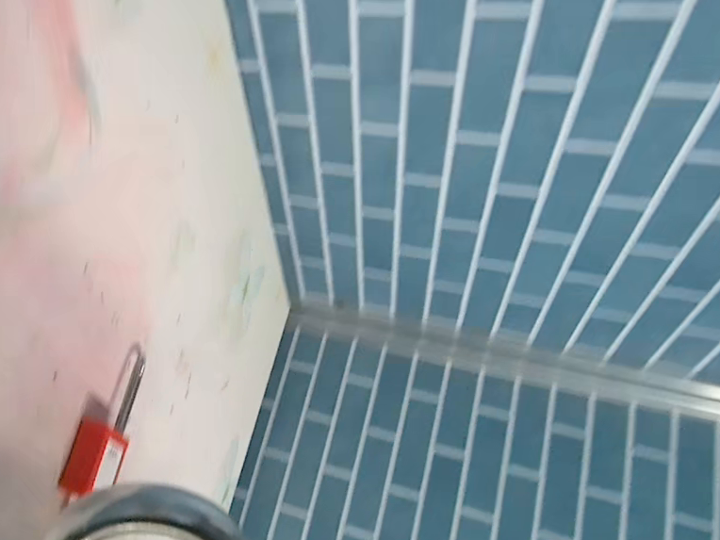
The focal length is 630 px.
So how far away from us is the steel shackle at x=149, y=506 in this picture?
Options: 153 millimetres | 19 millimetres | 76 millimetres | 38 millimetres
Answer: 76 millimetres
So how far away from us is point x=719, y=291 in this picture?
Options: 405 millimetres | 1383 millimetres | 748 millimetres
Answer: 748 millimetres
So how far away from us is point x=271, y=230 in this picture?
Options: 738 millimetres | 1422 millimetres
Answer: 738 millimetres
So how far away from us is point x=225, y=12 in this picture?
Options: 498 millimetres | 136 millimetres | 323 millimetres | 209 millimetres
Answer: 498 millimetres
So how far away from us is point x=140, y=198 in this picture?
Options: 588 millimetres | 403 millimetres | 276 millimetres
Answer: 403 millimetres
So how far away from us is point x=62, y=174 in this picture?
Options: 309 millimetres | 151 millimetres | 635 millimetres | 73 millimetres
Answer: 309 millimetres
